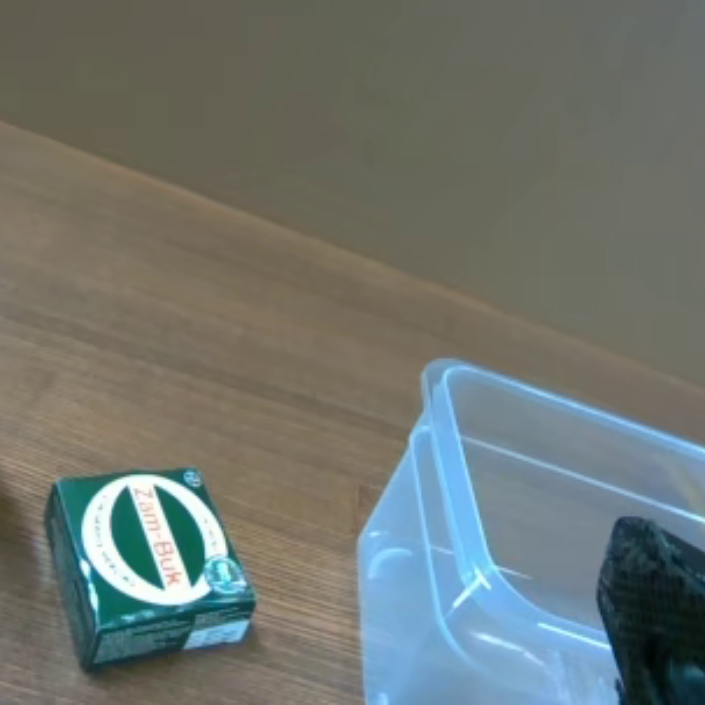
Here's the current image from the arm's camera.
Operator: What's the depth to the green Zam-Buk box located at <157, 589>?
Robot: The camera is 259 millimeters from the green Zam-Buk box located at <157, 589>.
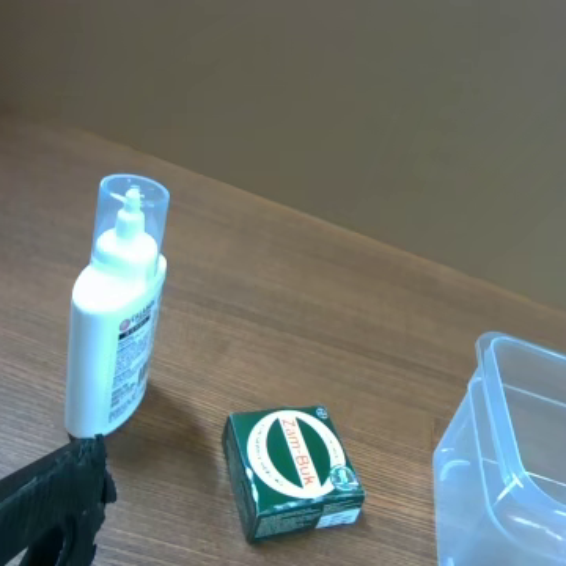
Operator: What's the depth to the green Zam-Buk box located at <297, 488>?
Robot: The camera is 259 millimeters from the green Zam-Buk box located at <297, 488>.
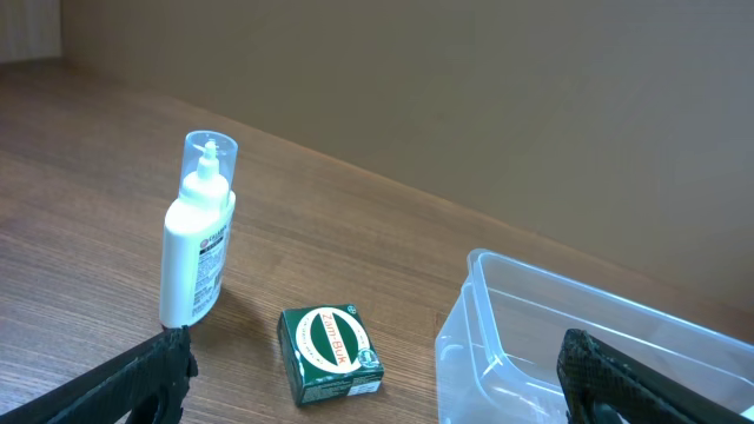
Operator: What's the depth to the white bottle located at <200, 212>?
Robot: The camera is 230 millimeters from the white bottle located at <200, 212>.
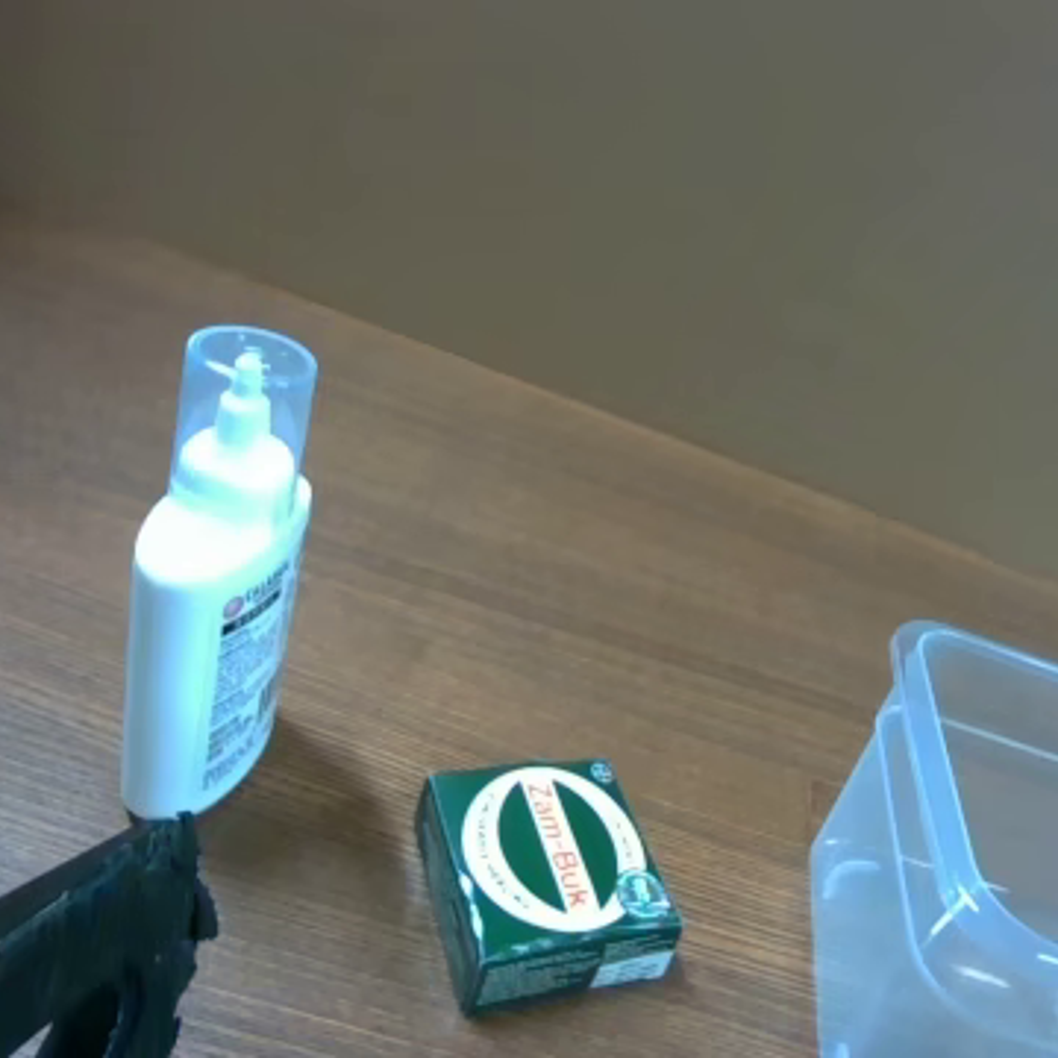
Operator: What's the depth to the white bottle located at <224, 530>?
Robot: The camera is 230 millimeters from the white bottle located at <224, 530>.
